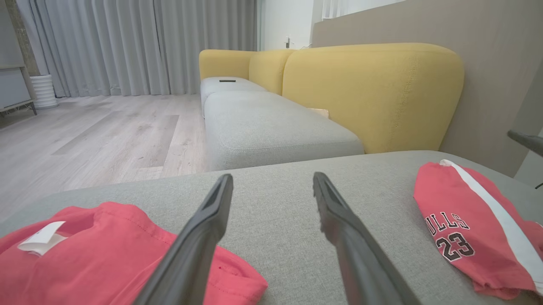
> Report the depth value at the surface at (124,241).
192 millimetres.
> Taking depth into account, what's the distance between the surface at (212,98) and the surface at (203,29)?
2440 millimetres.
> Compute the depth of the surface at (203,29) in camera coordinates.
3101 millimetres.
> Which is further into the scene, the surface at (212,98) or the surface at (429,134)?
The surface at (212,98).
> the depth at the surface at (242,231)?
276 millimetres.
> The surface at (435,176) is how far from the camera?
335 millimetres.
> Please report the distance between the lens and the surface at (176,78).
3264 millimetres.
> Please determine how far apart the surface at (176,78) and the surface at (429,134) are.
3485 millimetres.
